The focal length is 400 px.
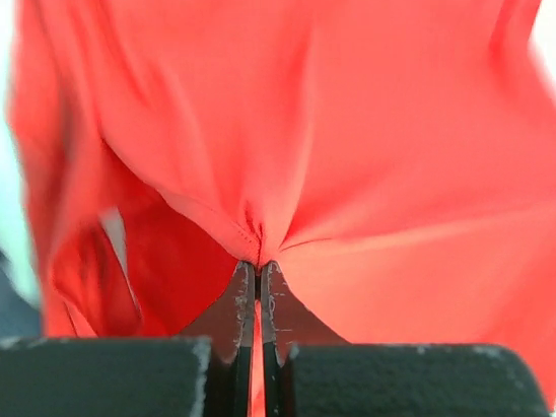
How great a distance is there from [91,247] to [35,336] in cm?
7.6

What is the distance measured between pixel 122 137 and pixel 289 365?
0.291 m

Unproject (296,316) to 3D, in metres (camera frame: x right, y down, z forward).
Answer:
(0.004, 0.025, 0.092)

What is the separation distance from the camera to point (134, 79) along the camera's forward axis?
29.9cm

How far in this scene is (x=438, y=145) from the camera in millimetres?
376

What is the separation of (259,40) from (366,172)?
0.464ft

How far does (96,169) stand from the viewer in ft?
1.001

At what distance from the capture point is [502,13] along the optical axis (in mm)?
399

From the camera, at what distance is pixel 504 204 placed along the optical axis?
0.408 m

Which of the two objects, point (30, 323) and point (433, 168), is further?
point (433, 168)

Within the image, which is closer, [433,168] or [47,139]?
[47,139]

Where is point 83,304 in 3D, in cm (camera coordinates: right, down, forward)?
(-14.9, 7.4, 29.7)

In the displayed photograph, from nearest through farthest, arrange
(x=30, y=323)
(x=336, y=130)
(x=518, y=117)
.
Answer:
1. (x=30, y=323)
2. (x=336, y=130)
3. (x=518, y=117)

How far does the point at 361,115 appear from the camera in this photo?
0.351m

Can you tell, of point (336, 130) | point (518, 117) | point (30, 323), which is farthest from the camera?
point (518, 117)

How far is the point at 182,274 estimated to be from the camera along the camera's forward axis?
317 millimetres

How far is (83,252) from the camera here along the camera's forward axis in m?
0.307

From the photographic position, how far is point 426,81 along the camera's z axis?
371 millimetres

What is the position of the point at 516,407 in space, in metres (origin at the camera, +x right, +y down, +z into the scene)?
(0.019, 0.016, 0.032)

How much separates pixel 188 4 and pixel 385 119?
0.189 meters

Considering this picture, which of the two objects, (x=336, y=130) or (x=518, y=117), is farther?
(x=518, y=117)

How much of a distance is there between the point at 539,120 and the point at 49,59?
1.489 feet

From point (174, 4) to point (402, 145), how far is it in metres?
0.224
